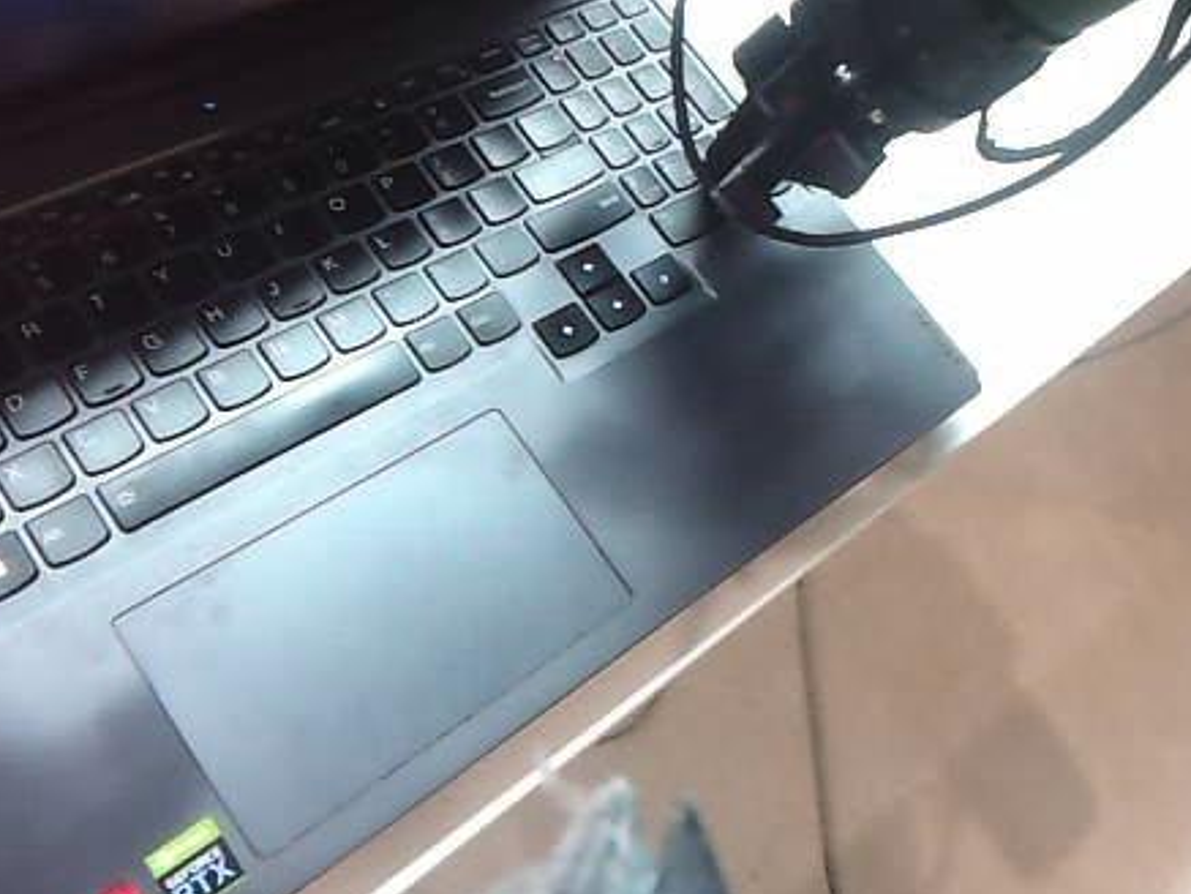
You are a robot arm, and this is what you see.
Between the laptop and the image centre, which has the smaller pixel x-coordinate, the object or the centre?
the object
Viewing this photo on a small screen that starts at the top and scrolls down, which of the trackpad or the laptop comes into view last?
the trackpad
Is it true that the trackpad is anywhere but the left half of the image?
no
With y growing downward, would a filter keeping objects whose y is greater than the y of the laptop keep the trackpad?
yes
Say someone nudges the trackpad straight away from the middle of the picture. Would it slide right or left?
left
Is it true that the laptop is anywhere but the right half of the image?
yes
